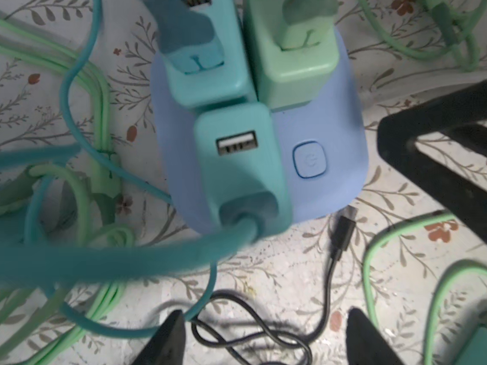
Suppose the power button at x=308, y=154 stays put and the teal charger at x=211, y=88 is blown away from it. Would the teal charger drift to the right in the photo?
no

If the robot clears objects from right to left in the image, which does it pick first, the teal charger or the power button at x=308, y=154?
the power button

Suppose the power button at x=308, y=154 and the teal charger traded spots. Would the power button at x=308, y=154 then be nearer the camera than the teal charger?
yes

